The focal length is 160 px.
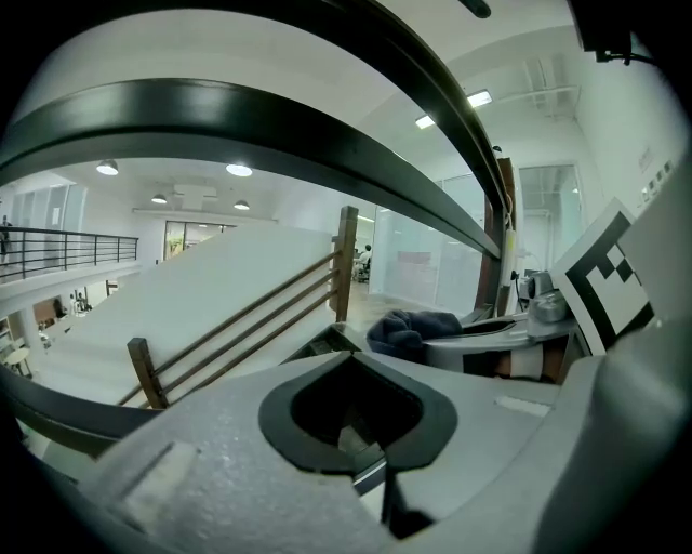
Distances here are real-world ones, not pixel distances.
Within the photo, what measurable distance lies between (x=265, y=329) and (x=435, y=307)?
265.0 cm

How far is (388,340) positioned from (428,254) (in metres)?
3.05

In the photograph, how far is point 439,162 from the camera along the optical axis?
246.3cm

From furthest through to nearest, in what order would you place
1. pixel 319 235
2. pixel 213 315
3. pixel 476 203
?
pixel 476 203 → pixel 319 235 → pixel 213 315

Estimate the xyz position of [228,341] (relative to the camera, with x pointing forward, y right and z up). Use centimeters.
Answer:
(119.5, -105.7, -61.2)

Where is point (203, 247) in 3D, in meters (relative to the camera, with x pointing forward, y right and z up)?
(1.061, -1.167, 0.204)

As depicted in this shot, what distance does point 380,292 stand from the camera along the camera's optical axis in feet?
11.72

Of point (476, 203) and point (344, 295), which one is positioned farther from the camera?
point (476, 203)

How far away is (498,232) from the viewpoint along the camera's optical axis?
1.329 feet

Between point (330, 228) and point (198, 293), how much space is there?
207.6 cm

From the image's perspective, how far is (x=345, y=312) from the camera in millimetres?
1737

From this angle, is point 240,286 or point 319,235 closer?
point 240,286

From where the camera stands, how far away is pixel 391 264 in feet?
11.47

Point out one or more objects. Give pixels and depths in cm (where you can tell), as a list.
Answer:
- handrail (271, 130)
- wooden stair railing (249, 314): 128.5 cm
- cloth (417, 328)

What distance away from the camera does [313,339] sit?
1573 mm

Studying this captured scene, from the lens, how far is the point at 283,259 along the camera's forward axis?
1.43 m

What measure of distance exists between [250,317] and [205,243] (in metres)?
0.73

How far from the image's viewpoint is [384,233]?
11.424 ft
